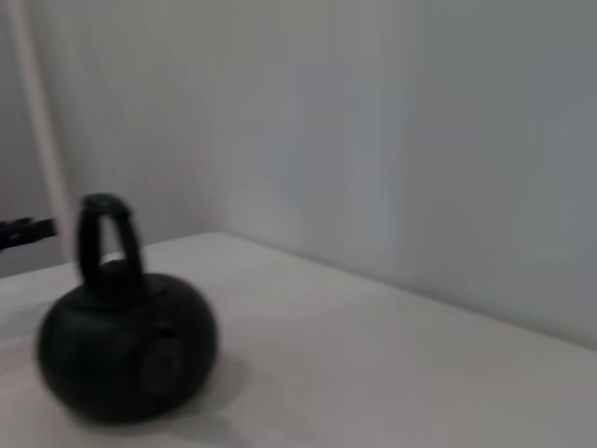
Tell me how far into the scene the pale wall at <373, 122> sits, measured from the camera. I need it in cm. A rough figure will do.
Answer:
roughly 61 centimeters
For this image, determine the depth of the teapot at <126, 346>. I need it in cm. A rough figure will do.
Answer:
roughly 38 centimeters
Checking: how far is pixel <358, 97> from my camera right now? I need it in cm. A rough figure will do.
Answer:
roughly 62 centimeters
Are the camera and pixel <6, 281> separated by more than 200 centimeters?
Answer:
no
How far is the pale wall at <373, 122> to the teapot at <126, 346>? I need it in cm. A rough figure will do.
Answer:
roughly 36 centimeters
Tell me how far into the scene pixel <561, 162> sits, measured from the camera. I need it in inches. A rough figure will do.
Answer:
roughly 18 inches
